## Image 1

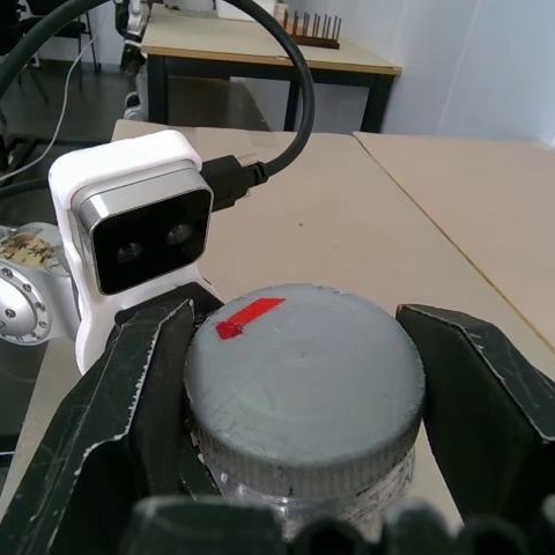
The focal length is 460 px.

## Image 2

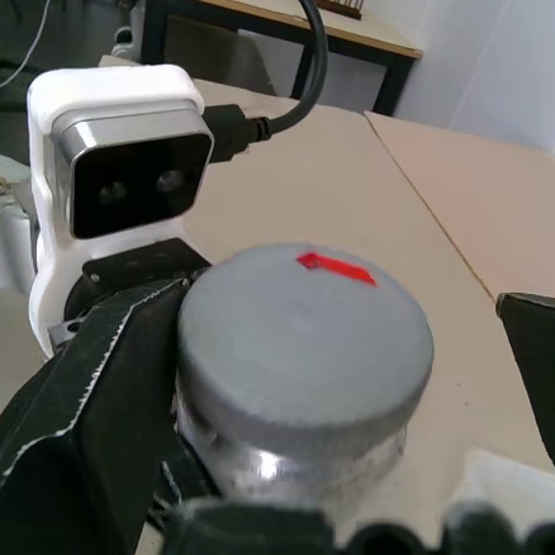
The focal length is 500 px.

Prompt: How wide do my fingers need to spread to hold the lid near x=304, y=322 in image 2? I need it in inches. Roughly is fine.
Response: 2 in.

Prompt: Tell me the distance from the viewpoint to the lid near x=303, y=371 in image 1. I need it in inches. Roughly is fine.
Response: 3 in.

